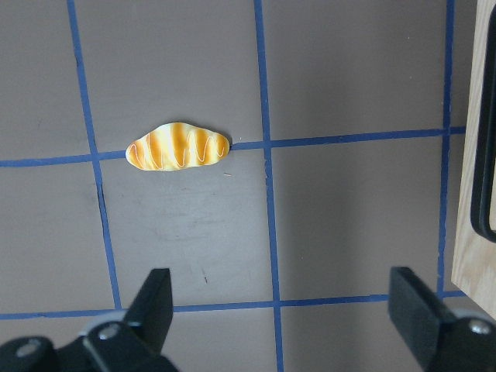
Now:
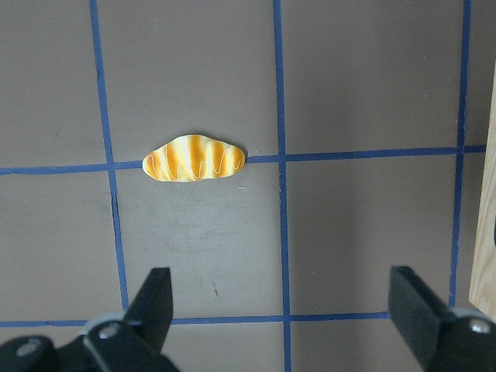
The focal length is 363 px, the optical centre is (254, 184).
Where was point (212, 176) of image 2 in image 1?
[197, 164]
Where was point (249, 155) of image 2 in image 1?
[234, 142]
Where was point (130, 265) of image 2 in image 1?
[119, 255]
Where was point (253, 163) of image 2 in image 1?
[238, 150]
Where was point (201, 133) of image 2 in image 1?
[185, 121]
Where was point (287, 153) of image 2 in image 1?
[272, 139]
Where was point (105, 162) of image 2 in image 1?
[88, 153]
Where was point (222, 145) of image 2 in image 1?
[206, 132]
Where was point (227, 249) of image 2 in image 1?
[215, 236]
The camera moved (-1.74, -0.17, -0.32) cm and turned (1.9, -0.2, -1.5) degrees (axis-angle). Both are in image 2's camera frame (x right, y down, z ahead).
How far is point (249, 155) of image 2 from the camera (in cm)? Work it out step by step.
In image 1: (234, 142)
Lens distortion: small
With the camera's turn undone = (234, 142) rotated by (-1.9, 0.2, 1.5) degrees = (236, 154)
Parallax in x = 236 - 249 = -13 px
Pixels from centre = 236 - 254 = -18 px
Depth = (focal length * move right - pixels from centre * move ahead) / parallax = (363 * (-1.74) - (-18) * (-0.32)) / (-13) = (-631.62 - 5.76) / (-13) = -637.38 / (-13) = 49.0 cm
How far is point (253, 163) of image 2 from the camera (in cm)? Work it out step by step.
In image 1: (238, 150)
Lens distortion: small
With the camera's turn undone = (238, 150) rotated by (-1.9, 0.2, 1.5) degrees = (240, 162)
Parallax in x = 240 - 253 = -13 px
Pixels from centre = 240 - 254 = -14 px
Depth = (focal length * move right - pixels from centre * move ahead) / parallax = (363 * (-1.74) - (-14) * (-0.32)) / (-13) = (-631.62 - 4.48) / (-13) = -636.1 / (-13) = 48.9 cm
